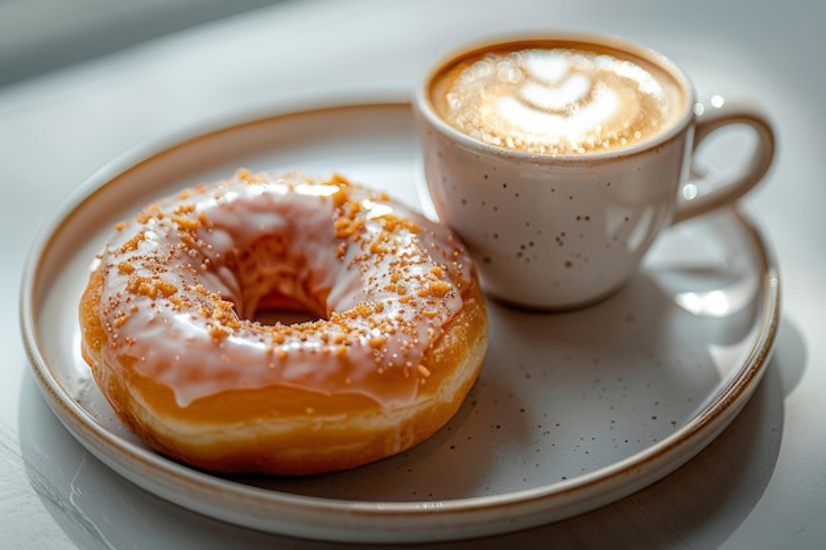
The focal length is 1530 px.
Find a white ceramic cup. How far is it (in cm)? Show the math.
Position in the image: (577, 194)
Edges: (440, 218), (772, 149)
Span in pixels = sqrt((772 - 440)^2 + (218 - 149)^2) = 339 px
Real span ≈ 8.9 cm
Distance = focal length * real span / span in pixels = 1530 * 8.9 / 339 = 40.2 cm
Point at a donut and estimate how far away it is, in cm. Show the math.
Position in the image: (269, 367)
Edges: (83, 323), (487, 327)
Span in pixels = sqrt((487 - 83)^2 + (327 - 323)^2) = 404 px
Real span ≈ 9.6 cm
Distance = focal length * real span / span in pixels = 1530 * 9.6 / 404 = 36.4 cm
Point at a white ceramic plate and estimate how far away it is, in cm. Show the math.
Position in the image: (523, 398)
Edges: (21, 304), (750, 393)
Span in pixels = sqrt((750 - 21)^2 + (393 - 304)^2) = 734 px
Real span ≈ 18.7 cm
Distance = focal length * real span / span in pixels = 1530 * 18.7 / 734 = 39.0 cm
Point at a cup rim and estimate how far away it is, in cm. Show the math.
Position in the image: (554, 38)
Edges: (417, 94), (694, 96)
Span in pixels = sqrt((694 - 417)^2 + (96 - 94)^2) = 277 px
Real span ≈ 7.9 cm
Distance = focal length * real span / span in pixels = 1530 * 7.9 / 277 = 43.6 cm
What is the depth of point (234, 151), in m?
0.469
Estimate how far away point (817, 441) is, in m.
0.377
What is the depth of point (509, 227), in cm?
40.1
